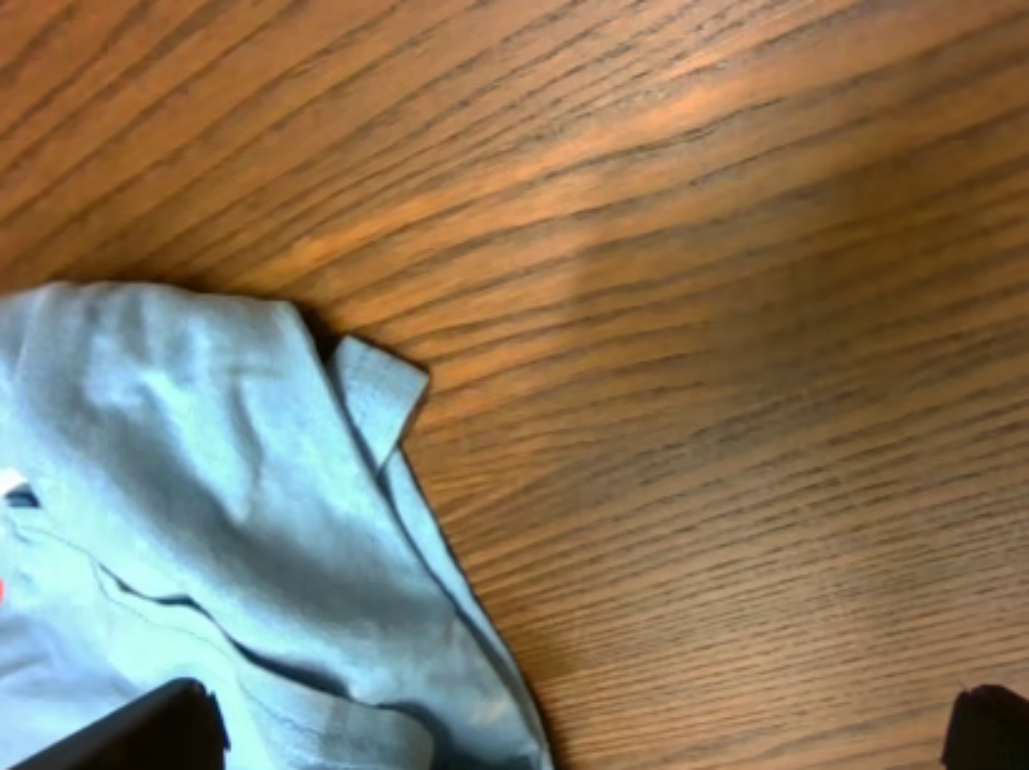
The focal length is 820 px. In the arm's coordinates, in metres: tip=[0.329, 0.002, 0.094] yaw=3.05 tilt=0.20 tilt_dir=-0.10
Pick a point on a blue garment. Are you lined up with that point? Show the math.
Blue garment: pixel (106, 507)
Going straight down, the gripper lands at: (672, 399)
Offset right in the picture ≈ -0.118 m
Offset up in the picture ≈ -0.018 m
Picture right, in the arm's axes = (cos(yaw), sin(yaw)) = (cos(3.05), sin(3.05)) = (-0.996, 0.091)
Picture up, in the arm's axes = (-sin(yaw), cos(yaw)) = (-0.091, -0.996)
Move = offset right × picture right + offset up × picture up = -0.118 × (-0.996, 0.091) + (-0.018) × (-0.091, -0.996) = (0.119, 0.007) m
Target = tip + move = (0.329, 0.002) + (0.119, 0.007) = (0.448, 0.009) m
Length of the move = √(0.119² + 0.007²) = 0.119 m
Lined up (within 0.02 m)? 0.119 ≥ 0.02, so no
